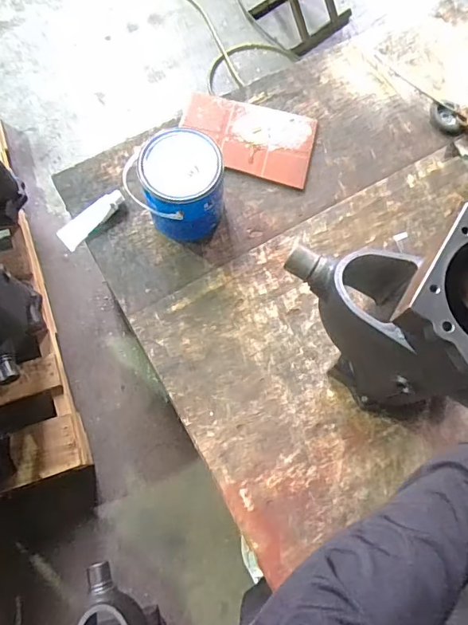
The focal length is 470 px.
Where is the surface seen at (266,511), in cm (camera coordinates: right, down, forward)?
(5.7, 35.0, 82.6)

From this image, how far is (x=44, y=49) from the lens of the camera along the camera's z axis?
64.36 inches

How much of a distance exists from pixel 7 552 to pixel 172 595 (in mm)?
453

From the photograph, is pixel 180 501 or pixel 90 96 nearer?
pixel 180 501

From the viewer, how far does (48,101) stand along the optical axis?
5.097 feet

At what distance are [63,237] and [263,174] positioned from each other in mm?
435

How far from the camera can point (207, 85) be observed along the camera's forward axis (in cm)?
165.3

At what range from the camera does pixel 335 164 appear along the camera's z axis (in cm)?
102.6

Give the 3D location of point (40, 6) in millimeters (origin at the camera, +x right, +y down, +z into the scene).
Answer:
(-695, -1099, 1688)

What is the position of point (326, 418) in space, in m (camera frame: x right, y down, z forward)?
(0.174, 0.197, 0.878)

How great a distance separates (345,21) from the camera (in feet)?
5.83

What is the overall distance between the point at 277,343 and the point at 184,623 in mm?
823

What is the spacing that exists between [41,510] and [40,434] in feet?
0.76

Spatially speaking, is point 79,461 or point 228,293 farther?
point 79,461

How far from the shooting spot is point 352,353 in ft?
2.68

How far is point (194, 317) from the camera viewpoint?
923 mm

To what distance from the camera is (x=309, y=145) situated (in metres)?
1.03

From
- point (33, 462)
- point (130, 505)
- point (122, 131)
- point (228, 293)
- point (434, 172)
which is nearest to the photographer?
point (228, 293)

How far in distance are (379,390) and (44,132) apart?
52.71 inches

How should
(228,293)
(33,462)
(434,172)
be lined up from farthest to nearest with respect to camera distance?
1. (33,462)
2. (434,172)
3. (228,293)

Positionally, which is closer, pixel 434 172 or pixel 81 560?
pixel 434 172

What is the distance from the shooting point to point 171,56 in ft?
5.49

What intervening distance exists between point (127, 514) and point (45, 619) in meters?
0.31
